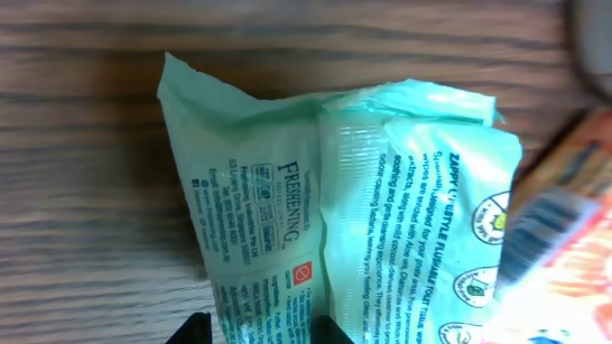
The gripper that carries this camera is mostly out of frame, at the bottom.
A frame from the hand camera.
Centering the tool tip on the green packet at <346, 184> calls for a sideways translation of 2.0 centimeters to the right.
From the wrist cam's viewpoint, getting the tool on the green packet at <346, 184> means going up.
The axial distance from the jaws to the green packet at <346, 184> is 0.8 centimeters.
